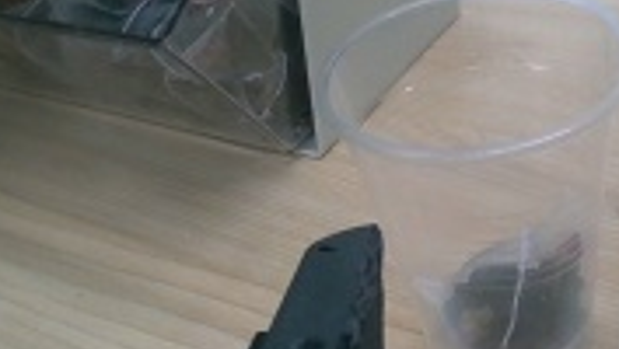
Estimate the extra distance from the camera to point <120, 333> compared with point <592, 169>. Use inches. Approx. 4.4 in
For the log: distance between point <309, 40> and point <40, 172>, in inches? Approx. 5.7 in
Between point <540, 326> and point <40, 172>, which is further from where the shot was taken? Point <40, 172>
